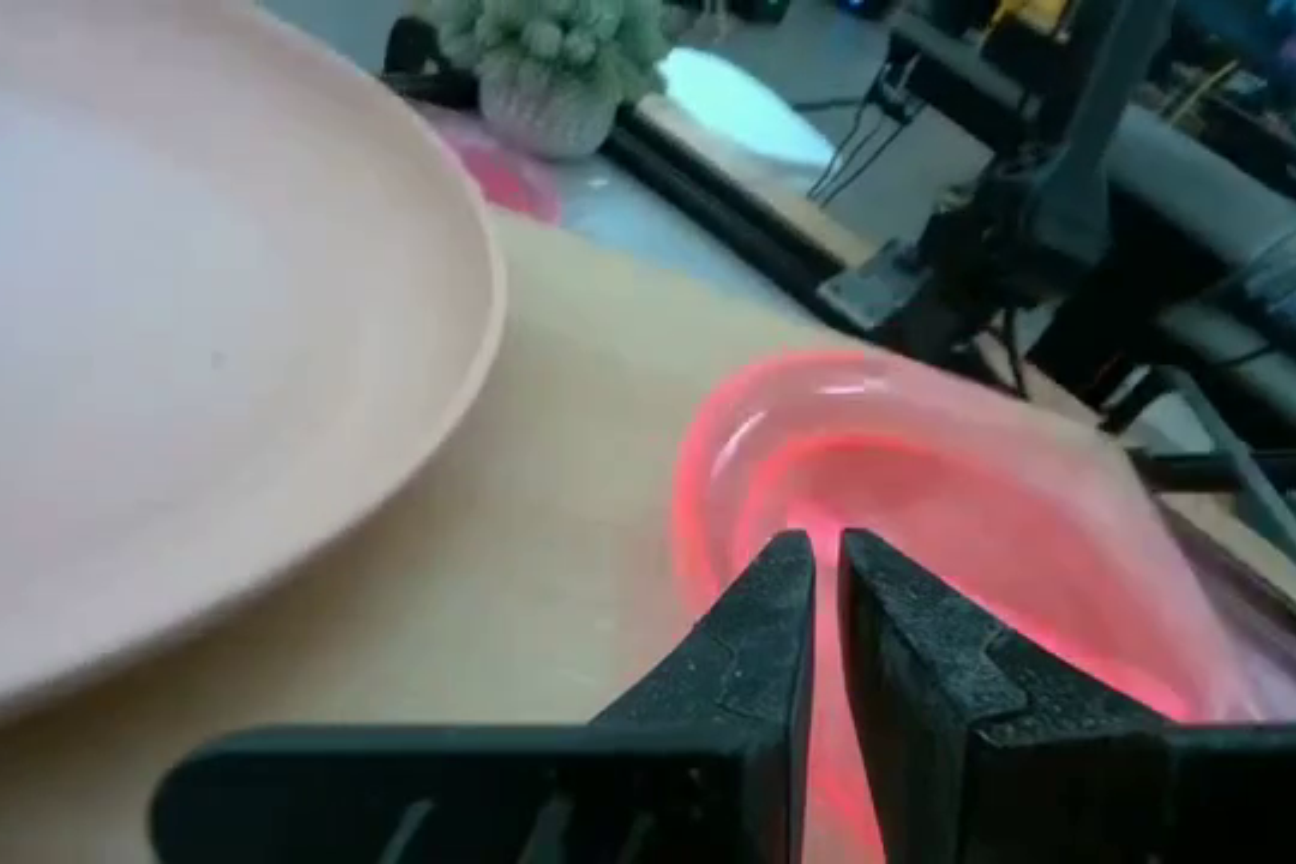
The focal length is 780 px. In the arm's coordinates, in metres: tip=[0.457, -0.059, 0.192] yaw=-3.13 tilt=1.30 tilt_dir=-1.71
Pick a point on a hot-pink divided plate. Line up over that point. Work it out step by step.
Hot-pink divided plate: at (848, 440)
Spot straight below the gripper: (703, 723)
Gap right in the image ≈ 0.030 m
Gap up in the image ≈ 0.082 m
Image right, in the arm's axes = (cos(yaw), sin(yaw)) = (cos(-3.13), sin(-3.13)) = (-1.000, -0.012)
Image up, in the arm's axes = (-sin(yaw), cos(yaw)) = (0.012, -1.000)
Move = gap right × image right + gap up × image up = 0.030 × (-1.000, -0.012) + 0.082 × (0.012, -1.000) = (-0.029, -0.082) m
Goal = tip + move = (0.457, -0.059) + (-0.029, -0.082) = (0.428, -0.141) m
Length of the move = √((-0.029)² + (-0.082)²) = 0.087 m
Lined up before moving (within 0.02 m)? 0.087 ≥ 0.02, so no
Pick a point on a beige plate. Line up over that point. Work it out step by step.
Beige plate: at (246, 267)
Spot straight below the gripper: (703, 723)
Gap right in the image ≈ -0.109 m
Gap up in the image ≈ 0.074 m
Image right, in the arm's axes = (cos(yaw), sin(yaw)) = (cos(-3.13), sin(-3.13)) = (-1.000, -0.012)
Image up, in the arm's axes = (-sin(yaw), cos(yaw)) = (0.012, -1.000)
Move = gap right × image right + gap up × image up = -0.109 × (-1.000, -0.012) + 0.074 × (0.012, -1.000) = (0.110, -0.073) m
Goal = tip + move = (0.457, -0.059) + (0.110, -0.073) = (0.567, -0.132) m
Length of the move = √(0.110² + (-0.073)²) = 0.132 m
Lined up before moving (within 0.02 m)? 0.132 ≥ 0.02, so no
